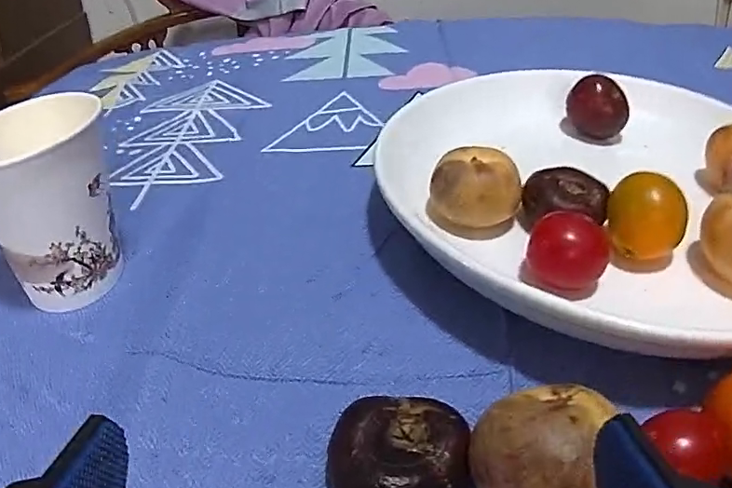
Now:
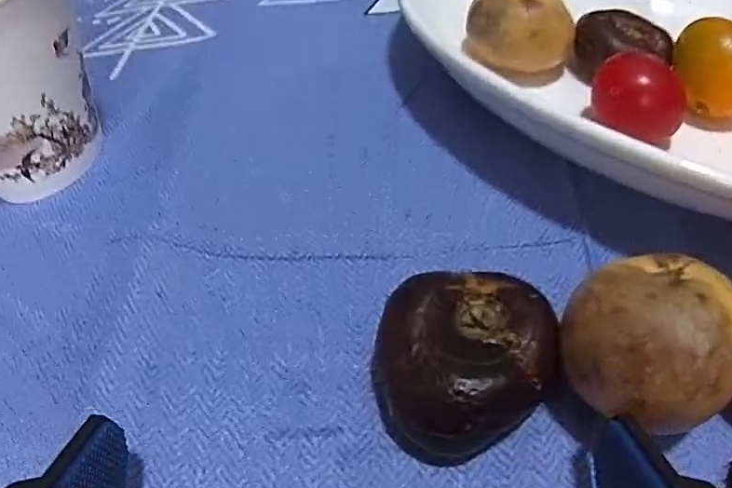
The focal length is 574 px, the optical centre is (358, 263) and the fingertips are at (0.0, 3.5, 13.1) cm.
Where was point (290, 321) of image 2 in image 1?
[264, 428]
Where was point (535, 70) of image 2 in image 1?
[484, 225]
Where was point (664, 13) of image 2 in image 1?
[621, 159]
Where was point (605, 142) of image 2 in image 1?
[520, 296]
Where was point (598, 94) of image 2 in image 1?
[532, 249]
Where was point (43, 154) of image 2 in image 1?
[74, 274]
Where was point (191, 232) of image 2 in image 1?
[192, 351]
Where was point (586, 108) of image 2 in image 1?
[522, 261]
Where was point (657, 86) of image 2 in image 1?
[582, 241]
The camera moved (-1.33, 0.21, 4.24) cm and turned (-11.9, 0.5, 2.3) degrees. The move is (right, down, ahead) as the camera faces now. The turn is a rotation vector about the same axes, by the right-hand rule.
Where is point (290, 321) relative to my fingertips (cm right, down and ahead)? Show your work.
Match in image 1: (264, 428)
Lens distortion: too large to triangulate
Depth ≈ 15.2 cm
Right of the camera = (x - centre x) × depth / focal length = (290 - 358) × 15.2 / 574 = -1.8 cm
Down from the camera = (y - centre y) × depth / focal length = (321 - 263) × 15.2 / 574 = 1.5 cm
From the fingertips = (right, down, depth) - fingertips = (-1.8, 1.5, 15.2) - (0.0, 3.5, 13.1) = (-1.8, -2.0, 2.1) cm
Between the fingers? no
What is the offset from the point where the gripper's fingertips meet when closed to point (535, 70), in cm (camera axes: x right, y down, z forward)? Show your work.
Match in image 1: (484, 225)
Lens distortion: too large to triangulate
Depth ≈ 19.4 cm
Right of the camera ≈ 6.4 cm
Down from the camera ≈ -7.0 cm
From the fingertips = (right, down, depth) - fingertips = (6.4, -7.0, 19.4) - (0.0, 3.5, 13.1) = (6.4, -10.5, 6.3) cm
Between the fingers? no
